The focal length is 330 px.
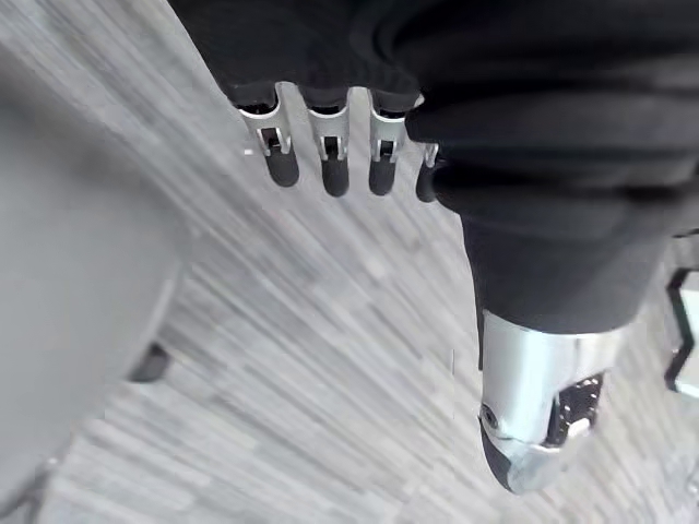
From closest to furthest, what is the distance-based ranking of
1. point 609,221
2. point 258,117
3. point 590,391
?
point 609,221, point 590,391, point 258,117

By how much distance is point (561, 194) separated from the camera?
2.17 inches

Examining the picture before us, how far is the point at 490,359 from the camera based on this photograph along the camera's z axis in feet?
0.305

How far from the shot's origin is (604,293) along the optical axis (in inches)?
2.75

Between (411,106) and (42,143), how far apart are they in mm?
120

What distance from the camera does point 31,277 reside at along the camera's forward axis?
0.091 m

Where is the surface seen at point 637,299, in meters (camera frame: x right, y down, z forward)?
(0.062, 0.006, 0.073)

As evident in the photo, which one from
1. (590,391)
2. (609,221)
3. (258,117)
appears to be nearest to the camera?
(609,221)

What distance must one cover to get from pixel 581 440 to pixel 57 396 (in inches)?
6.23

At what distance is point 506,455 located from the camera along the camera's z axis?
0.332ft

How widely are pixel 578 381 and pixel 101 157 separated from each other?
16.6cm

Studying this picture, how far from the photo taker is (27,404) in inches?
3.67

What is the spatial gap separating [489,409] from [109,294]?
0.430 feet

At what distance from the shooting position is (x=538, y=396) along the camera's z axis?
0.287ft

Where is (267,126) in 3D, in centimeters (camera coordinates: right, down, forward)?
(-4.0, -6.3, 14.3)

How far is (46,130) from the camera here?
0.098 metres

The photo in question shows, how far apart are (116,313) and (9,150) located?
58 millimetres

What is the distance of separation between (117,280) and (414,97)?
0.411 ft

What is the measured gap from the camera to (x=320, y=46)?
7.8cm

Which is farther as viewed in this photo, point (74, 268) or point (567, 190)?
point (74, 268)

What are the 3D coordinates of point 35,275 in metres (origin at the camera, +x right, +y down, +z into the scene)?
(-0.090, 0.001, 0.091)

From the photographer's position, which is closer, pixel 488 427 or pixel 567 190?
pixel 567 190

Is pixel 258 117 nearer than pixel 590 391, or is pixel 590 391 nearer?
pixel 590 391
